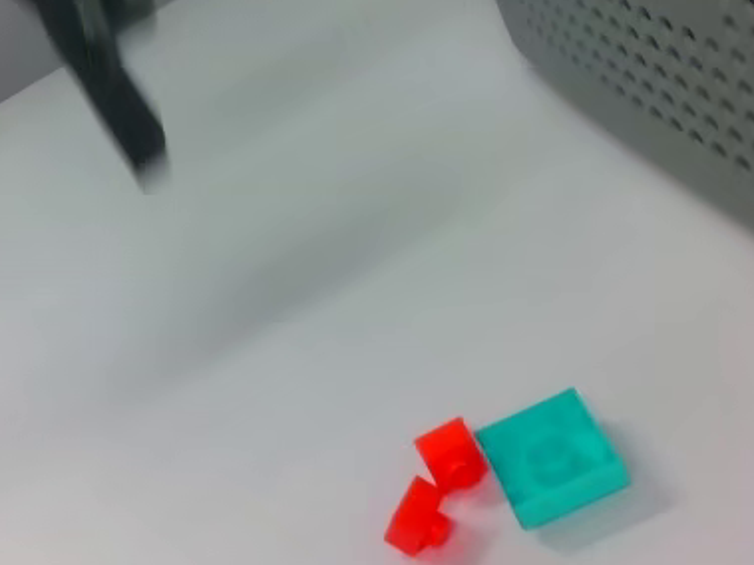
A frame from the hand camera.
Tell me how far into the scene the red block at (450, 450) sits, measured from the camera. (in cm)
34.6 centimetres
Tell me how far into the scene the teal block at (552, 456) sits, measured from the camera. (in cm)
33.4 centimetres
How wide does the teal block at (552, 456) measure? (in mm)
30 millimetres
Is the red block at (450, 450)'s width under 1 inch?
Yes
